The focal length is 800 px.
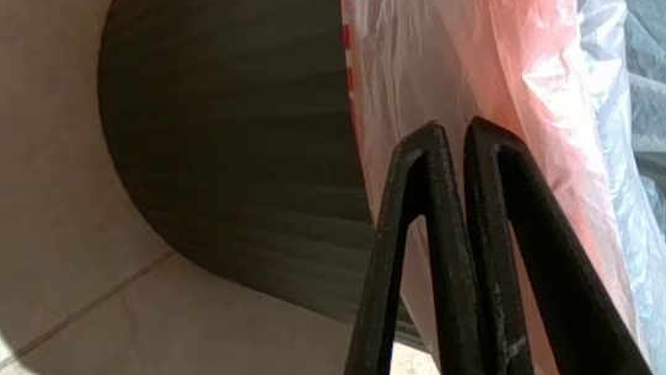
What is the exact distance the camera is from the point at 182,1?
0.928ft

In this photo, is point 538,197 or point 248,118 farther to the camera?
point 248,118

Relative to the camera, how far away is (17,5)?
337 millimetres

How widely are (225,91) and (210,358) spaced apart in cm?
17.6

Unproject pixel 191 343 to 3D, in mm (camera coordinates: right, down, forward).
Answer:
(-66, 74, 383)

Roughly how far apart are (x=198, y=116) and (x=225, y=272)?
108 mm

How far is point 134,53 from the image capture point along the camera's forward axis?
0.32 m

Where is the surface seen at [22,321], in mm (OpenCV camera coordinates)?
(-128, 56, 340)

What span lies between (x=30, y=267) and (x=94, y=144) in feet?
0.19

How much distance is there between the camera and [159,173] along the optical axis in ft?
1.05

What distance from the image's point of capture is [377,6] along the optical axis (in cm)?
13.6

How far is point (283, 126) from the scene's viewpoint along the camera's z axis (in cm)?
23.1

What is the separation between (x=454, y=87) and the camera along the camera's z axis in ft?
0.40

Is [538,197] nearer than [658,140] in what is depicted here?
Yes

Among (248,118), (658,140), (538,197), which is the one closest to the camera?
(538,197)

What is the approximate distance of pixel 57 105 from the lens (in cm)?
34.7

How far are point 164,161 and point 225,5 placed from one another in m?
0.08

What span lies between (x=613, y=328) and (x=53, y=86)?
304 millimetres

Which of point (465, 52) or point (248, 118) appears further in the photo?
point (248, 118)

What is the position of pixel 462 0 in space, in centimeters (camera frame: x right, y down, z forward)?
(1.9, -2.7, 11.6)

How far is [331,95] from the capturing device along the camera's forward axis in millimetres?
212

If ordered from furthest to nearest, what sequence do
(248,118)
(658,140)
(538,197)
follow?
(658,140) → (248,118) → (538,197)

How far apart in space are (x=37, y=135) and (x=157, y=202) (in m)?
0.06
